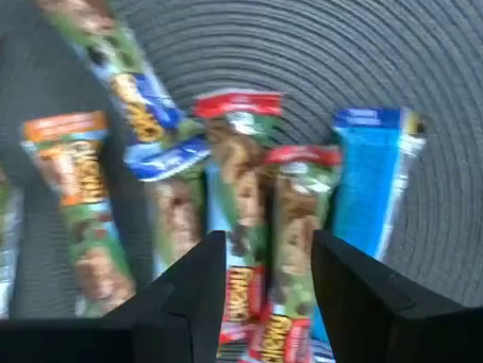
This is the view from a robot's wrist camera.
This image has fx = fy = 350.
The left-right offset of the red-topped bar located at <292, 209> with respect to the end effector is 16 millimetres right.
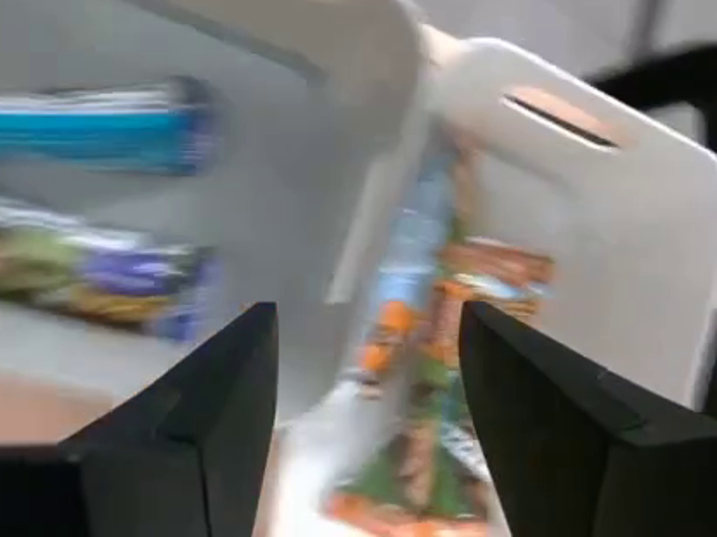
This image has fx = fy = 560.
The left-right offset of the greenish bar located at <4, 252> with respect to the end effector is 114 millimetres left.
